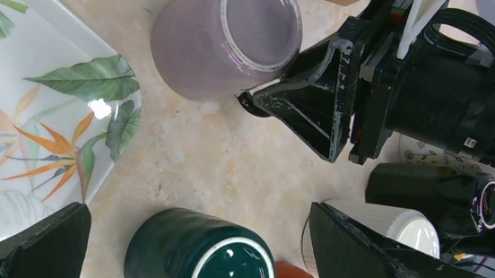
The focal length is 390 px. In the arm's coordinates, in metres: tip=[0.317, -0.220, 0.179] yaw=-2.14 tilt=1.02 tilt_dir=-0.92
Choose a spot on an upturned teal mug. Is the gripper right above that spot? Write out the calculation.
Upturned teal mug: at (207, 275)
Spot straight below the gripper: (92, 200)
Error right in the picture: about 0.053 m
Error up in the picture: about -0.046 m
Picture right, in the arm's axes = (cos(yaw), sin(yaw)) = (cos(-2.14), sin(-2.14)) = (-0.539, -0.842)
Picture up, in the arm's axes = (-sin(yaw), cos(yaw)) = (0.842, -0.539)
Move = error right * picture right + error up * picture up = 0.053 * (-0.539, -0.842) + (-0.046) * (0.842, -0.539) = (-0.067, -0.020) m
Target = tip + move = (0.317, -0.220) + (-0.067, -0.020) = (0.250, -0.240) m
Length of the move = sqrt((-0.067)^2 + (-0.020)^2) = 0.070 m
Lined up (within 0.02 m)? 0.070 >= 0.02, so no
